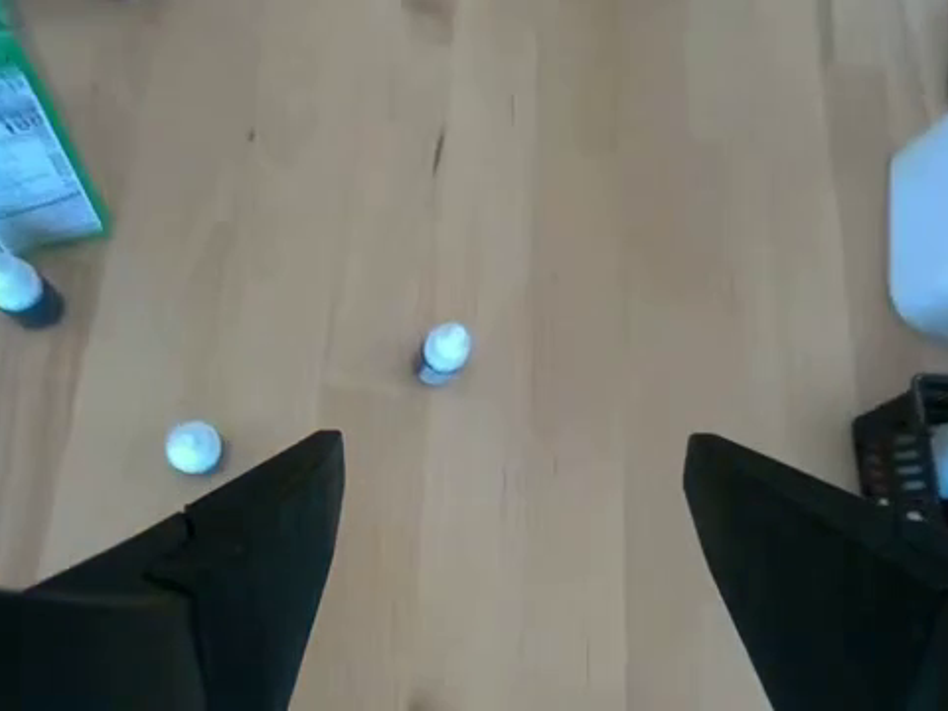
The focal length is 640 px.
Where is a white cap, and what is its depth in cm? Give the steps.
Position in the image: (194, 443)
Opposite edges: (166, 447), (222, 447)
Span in pixels = 222 - 166 = 56 px
Actual span ≈ 1.8 cm
Distance = focal length × actual span / span in pixels = 640 × 1.8 / 56 = 20.6 cm
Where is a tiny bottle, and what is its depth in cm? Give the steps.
Position in the image: (22, 295)
Opposite edges: (1, 308), (31, 266)
Span in pixels = √((31 - 1)² + (308 - 266)²) = 52 px
Actual span ≈ 1.8 cm
Distance = focal length × actual span / span in pixels = 640 × 1.8 / 52 = 22.2 cm
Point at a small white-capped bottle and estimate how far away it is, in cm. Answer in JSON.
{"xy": [449, 342], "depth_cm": 25.2}
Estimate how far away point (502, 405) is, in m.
0.29
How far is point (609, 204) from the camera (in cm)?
33.5
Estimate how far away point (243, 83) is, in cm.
30.1
